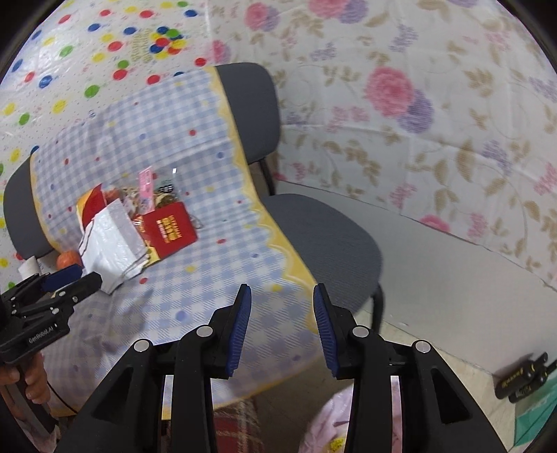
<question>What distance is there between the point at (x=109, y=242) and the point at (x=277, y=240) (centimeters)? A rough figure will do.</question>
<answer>About 27cm apart.</answer>
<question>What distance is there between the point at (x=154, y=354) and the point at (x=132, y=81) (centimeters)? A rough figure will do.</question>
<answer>About 78cm apart.</answer>
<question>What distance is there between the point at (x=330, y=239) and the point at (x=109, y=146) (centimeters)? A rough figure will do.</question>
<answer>About 51cm apart.</answer>
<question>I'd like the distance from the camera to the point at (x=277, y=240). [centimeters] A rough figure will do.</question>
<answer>33cm, roughly.</answer>
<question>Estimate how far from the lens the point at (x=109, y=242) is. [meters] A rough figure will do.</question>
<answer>I'd estimate 0.26m.</answer>
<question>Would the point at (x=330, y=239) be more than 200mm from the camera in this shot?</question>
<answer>Yes</answer>
